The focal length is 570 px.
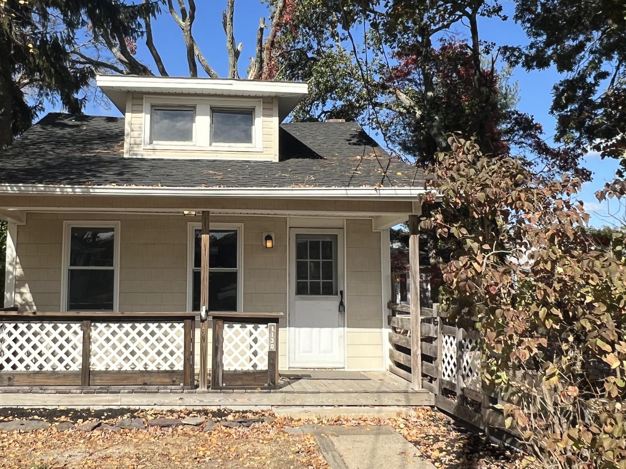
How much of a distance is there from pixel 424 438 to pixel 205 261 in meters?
3.48

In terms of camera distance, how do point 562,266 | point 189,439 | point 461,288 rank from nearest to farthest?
point 562,266 < point 461,288 < point 189,439

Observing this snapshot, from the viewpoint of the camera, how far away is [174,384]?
7.49 metres

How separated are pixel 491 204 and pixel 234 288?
5177 millimetres

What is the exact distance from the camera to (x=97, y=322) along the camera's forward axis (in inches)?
294

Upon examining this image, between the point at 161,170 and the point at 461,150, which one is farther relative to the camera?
the point at 161,170

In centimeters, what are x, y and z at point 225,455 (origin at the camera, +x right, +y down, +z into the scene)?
(-88, 219, 570)

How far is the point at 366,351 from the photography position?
956 cm

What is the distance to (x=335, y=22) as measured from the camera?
14.7m

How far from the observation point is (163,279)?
906 centimetres

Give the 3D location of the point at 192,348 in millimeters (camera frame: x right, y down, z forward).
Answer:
(-1620, 1523, 7585)

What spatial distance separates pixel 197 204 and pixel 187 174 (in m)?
0.82

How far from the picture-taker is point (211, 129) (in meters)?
9.77

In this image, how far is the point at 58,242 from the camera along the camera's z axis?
8.75 meters

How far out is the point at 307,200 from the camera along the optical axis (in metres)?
8.15

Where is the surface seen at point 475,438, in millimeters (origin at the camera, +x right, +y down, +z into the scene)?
(1786, 2266, 6731)

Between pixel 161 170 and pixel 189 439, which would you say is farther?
pixel 161 170

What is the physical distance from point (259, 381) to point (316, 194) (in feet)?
8.62

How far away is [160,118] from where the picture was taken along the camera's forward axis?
9668 millimetres

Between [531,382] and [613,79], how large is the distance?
12.2 metres

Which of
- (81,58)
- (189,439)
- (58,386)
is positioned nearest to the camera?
(189,439)

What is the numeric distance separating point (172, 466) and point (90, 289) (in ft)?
14.5

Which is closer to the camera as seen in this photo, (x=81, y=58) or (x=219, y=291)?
(x=219, y=291)
